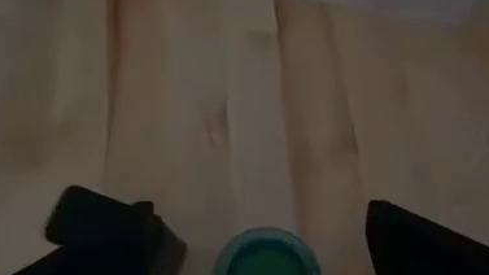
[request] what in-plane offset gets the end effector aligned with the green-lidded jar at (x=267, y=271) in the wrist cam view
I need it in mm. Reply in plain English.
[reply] Pointing the fingers straight at the green-lidded jar at (x=267, y=271) calls for a shift of 7 millimeters to the right and 51 millimeters down.
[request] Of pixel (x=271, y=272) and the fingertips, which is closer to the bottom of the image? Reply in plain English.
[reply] Pixel (x=271, y=272) is closer to the bottom edge than the fingertips.
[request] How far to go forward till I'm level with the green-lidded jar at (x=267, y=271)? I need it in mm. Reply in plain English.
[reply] Along where the gripper points, the separation between its tips and the green-lidded jar at (x=267, y=271) is 49 millimeters.
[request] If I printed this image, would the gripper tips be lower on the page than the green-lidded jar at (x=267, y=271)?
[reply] No.
